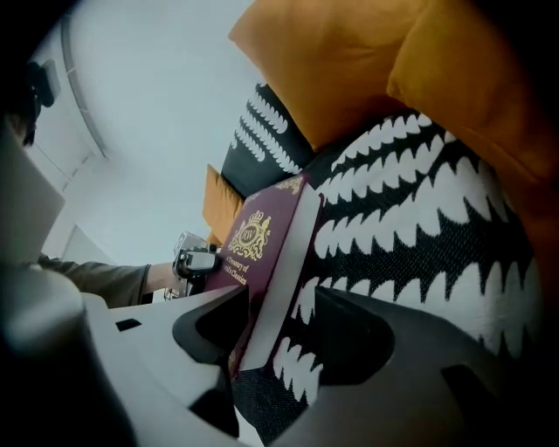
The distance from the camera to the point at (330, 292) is 71mm.
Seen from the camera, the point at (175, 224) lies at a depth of 1187mm.
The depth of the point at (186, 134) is 563mm.
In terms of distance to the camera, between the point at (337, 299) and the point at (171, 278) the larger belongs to the point at (171, 278).
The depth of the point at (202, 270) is 192mm.
